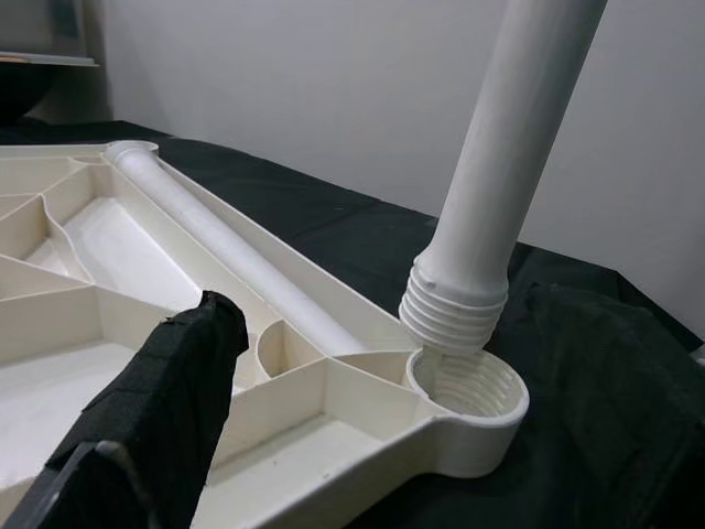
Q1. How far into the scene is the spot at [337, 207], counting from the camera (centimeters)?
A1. 57.5 centimeters

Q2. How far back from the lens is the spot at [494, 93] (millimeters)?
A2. 203 millimeters

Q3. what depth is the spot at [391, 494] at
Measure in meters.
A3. 0.191 meters

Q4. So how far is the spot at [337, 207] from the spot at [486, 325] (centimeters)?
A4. 36.5 centimeters

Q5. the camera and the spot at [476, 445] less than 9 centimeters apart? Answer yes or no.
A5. no

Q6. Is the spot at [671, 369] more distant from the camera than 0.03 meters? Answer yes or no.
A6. yes

